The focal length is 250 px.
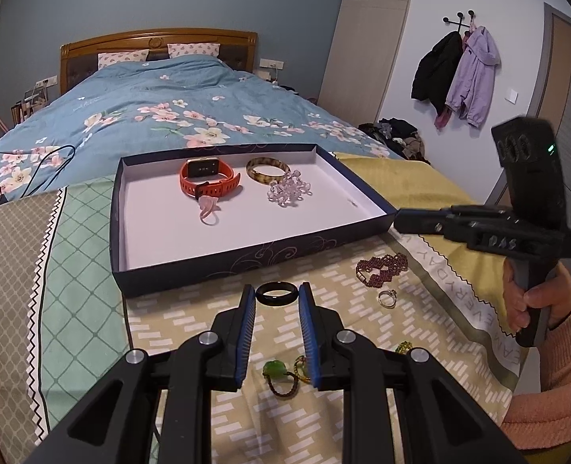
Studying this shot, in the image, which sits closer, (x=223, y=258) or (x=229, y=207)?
(x=223, y=258)

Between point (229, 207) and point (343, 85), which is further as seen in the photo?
point (343, 85)

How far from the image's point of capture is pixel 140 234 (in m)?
0.21

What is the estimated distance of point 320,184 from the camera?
349 millimetres

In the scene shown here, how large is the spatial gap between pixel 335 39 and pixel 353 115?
0.96 meters

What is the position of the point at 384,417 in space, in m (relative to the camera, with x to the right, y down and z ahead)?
(0.025, 0.047, 0.045)

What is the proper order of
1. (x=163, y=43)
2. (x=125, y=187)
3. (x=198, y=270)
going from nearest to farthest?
(x=198, y=270) < (x=125, y=187) < (x=163, y=43)

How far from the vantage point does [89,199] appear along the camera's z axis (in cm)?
22.2

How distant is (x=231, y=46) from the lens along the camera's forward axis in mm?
1662

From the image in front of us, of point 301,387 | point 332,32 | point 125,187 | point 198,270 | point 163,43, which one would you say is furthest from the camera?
point 332,32

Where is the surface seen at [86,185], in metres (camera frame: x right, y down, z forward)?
(-0.255, -0.059, 0.234)

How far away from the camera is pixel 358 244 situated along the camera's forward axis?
10.48 inches

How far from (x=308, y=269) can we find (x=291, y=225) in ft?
0.20

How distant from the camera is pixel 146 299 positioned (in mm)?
161

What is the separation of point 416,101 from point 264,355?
2.03 meters

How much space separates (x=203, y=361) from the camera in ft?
0.22

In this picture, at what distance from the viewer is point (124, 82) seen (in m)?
1.06

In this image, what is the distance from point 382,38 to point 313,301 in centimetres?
240.8

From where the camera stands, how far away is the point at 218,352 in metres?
0.07

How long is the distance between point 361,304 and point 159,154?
0.29m

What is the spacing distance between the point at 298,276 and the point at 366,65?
2364mm

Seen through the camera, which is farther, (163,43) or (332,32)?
(332,32)

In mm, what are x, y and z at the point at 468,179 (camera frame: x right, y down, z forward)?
(1254, -352, 1305)
